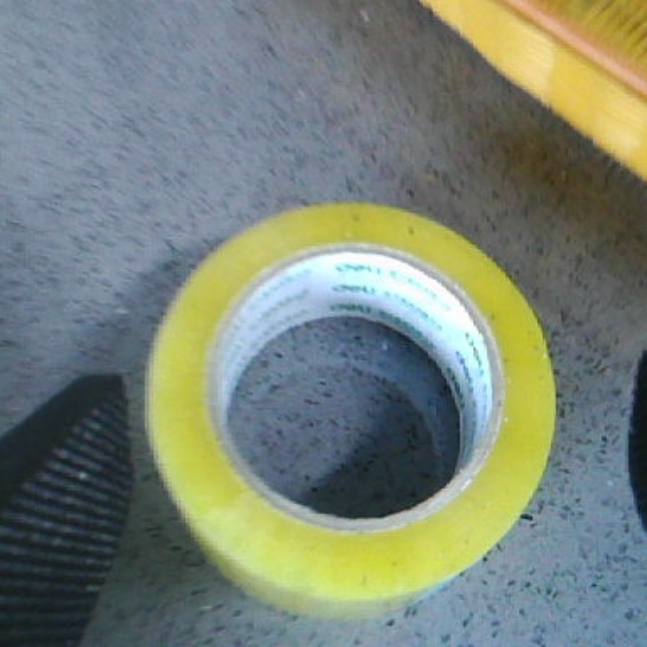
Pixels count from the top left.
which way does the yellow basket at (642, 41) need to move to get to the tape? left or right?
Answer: left
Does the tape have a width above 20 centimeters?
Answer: No.
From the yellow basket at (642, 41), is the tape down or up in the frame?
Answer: down
